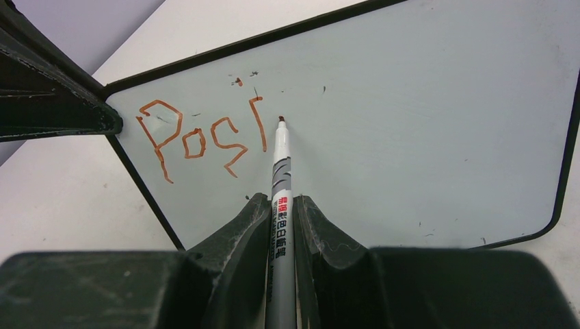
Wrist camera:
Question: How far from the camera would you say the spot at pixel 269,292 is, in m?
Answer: About 0.098 m.

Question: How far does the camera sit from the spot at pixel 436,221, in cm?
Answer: About 23.0 cm.

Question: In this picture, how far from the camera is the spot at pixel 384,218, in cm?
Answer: About 22.7 cm.

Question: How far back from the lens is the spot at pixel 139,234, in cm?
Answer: About 35.6 cm.

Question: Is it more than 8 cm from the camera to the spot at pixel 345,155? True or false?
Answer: True.

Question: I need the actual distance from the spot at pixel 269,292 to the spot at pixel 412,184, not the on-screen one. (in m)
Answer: About 0.152 m.

